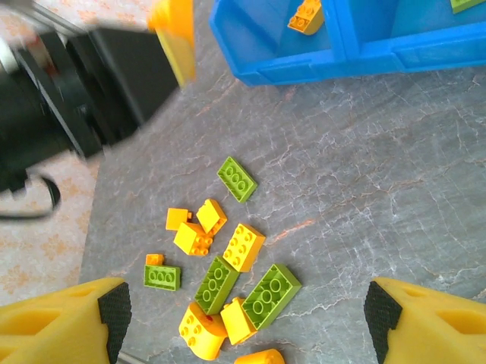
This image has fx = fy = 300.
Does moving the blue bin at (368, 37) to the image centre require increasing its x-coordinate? no
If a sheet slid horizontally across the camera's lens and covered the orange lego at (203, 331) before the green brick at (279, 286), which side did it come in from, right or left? left
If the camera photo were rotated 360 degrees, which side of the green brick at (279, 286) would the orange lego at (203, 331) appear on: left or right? left
